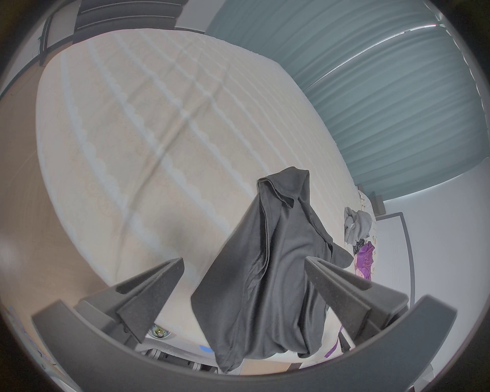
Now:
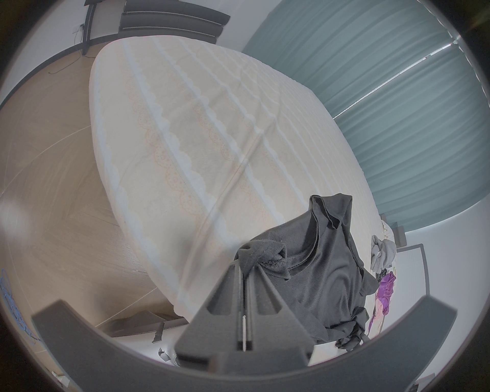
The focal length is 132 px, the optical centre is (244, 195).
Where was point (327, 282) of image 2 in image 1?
[280, 265]
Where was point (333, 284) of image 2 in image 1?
[290, 267]
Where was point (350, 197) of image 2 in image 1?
[306, 171]
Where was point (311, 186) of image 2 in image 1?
[256, 165]
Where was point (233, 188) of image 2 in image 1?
[148, 183]
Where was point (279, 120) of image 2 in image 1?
[218, 97]
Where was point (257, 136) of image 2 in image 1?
[182, 120]
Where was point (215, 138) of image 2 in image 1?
[130, 135]
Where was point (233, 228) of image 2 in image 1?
[148, 224]
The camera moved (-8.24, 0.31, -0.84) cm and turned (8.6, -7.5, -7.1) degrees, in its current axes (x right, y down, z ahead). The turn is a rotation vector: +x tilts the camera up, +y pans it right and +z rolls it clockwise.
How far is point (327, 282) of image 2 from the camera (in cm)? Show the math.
In image 1: (280, 265)
Lens distortion: too large to triangulate
Depth by eye ≈ 19.6 cm
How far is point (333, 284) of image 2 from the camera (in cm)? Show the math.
In image 1: (290, 267)
Lens distortion: too large to triangulate
Depth by eye ≈ 20.6 cm
